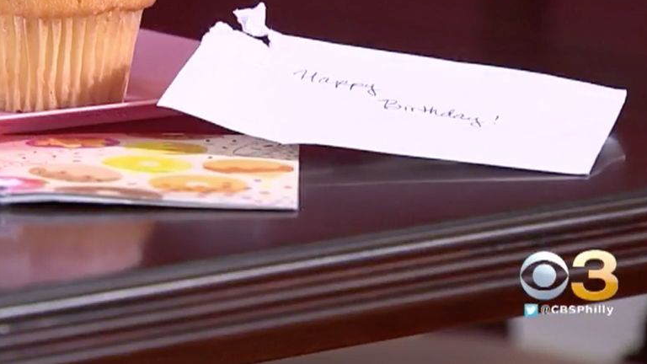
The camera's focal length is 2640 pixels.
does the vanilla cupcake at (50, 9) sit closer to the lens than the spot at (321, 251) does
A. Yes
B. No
B.
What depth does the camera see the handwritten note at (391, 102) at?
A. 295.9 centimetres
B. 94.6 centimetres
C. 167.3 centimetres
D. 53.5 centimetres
B.
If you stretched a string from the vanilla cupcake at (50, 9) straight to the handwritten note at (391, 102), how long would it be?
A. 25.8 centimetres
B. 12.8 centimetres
B.
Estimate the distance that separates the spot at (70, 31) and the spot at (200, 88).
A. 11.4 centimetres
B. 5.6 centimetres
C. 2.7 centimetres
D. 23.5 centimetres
B.
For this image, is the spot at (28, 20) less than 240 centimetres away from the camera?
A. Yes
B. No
A.
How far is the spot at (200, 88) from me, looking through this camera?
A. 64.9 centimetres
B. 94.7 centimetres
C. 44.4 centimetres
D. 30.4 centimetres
B.
